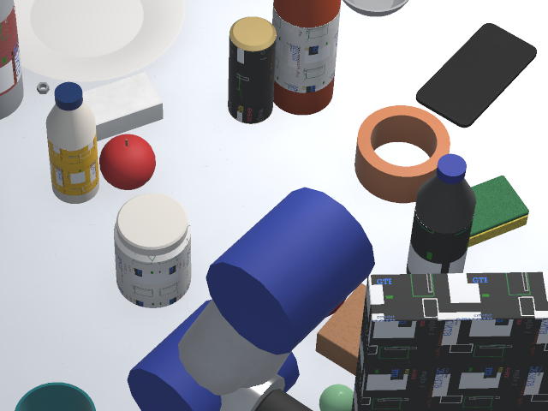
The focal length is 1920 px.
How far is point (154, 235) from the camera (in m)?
2.00
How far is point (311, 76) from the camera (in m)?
2.21
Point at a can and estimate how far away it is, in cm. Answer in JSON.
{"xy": [251, 69], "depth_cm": 216.6}
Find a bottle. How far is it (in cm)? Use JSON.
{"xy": [442, 220], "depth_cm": 200.1}
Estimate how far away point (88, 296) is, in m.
2.09
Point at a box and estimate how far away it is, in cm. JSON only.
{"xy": [123, 105], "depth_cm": 221.8}
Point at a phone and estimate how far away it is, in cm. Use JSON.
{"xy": [476, 74], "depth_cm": 229.4}
